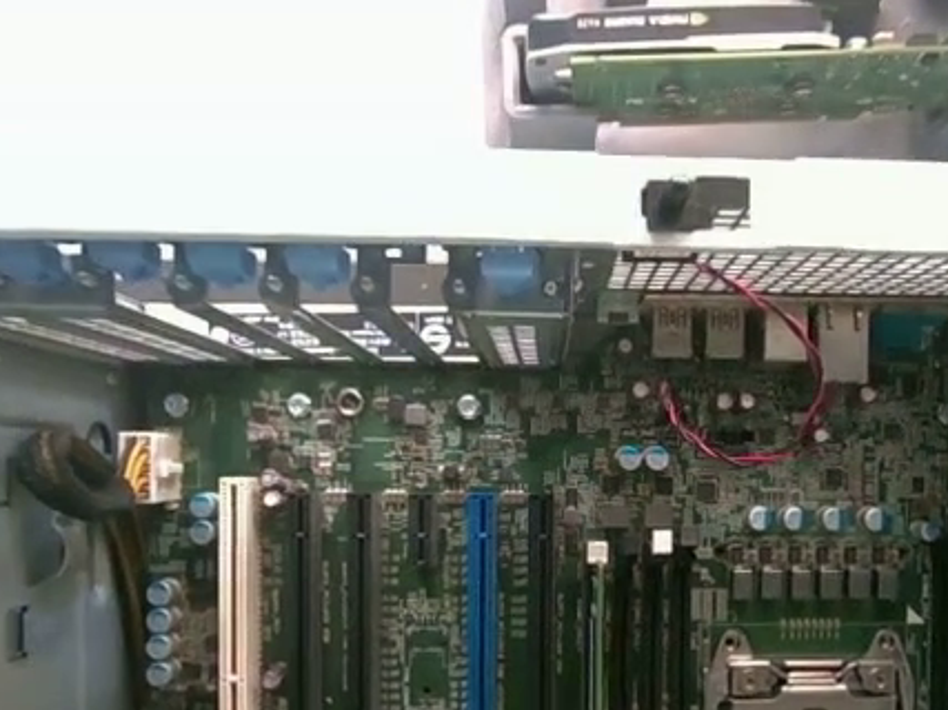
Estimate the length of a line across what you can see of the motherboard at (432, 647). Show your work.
Real span ≈ 27.6 cm
Endpoints: (149, 672), (932, 604)
Span in pixels = √((932 - 149)² + (672 - 604)²) = 786 px
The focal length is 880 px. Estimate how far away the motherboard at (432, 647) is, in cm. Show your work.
Depth = focal length · real span / span in pixels = 880 · 27.6 / 786 = 30.9 cm
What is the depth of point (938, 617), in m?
0.317
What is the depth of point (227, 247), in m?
0.182
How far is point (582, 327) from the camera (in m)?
0.304
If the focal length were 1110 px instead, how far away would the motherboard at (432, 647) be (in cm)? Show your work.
Depth = focal length · real span / span in pixels = 1110 · 27.6 / 786 = 39.0 cm
